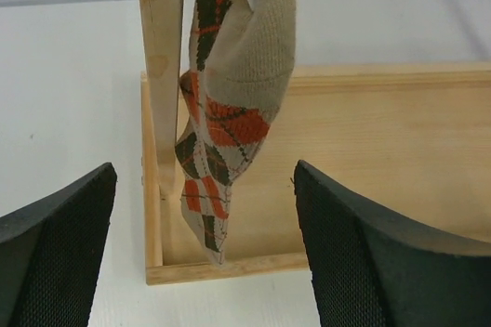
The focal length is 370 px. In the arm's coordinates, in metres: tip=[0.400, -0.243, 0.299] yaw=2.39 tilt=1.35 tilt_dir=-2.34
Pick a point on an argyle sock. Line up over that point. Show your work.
Argyle sock: pixel (241, 47)
Where the gripper would land: (176, 255)
Error right in the image ≈ 0.005 m
Error up in the image ≈ 0.014 m
Image right, in the arm's axes = (cos(yaw), sin(yaw)) = (cos(2.39), sin(2.39)) = (-0.731, 0.683)
Image up, in the arm's axes = (-sin(yaw), cos(yaw)) = (-0.683, -0.731)
Move = error right × image right + error up × image up = 0.005 × (-0.731, 0.683) + 0.014 × (-0.683, -0.731) = (-0.013, -0.007) m
Target = tip + move = (0.400, -0.243) + (-0.013, -0.007) = (0.387, -0.250) m
Distance to move = √((-0.013)² + (-0.007)²) = 0.015 m
Lined up already (within 0.02 m)? 0.015 < 0.02, so yes
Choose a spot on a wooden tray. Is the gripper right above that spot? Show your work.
Wooden tray: pixel (406, 134)
Where the gripper would land: (176, 255)
Error right in the image ≈ 0.305 m
Error up in the image ≈ 0.159 m
Image right, in the arm's axes = (cos(yaw), sin(yaw)) = (cos(2.39), sin(2.39)) = (-0.731, 0.683)
Image up, in the arm's axes = (-sin(yaw), cos(yaw)) = (-0.683, -0.731)
Move = error right × image right + error up × image up = 0.305 × (-0.731, 0.683) + 0.159 × (-0.683, -0.731) = (-0.332, 0.092) m
Target = tip + move = (0.400, -0.243) + (-0.332, 0.092) = (0.068, -0.151) m
Distance to move = √((-0.332)² + 0.092²) = 0.345 m
Lined up (within 0.02 m)? 0.345 ≥ 0.02, so no
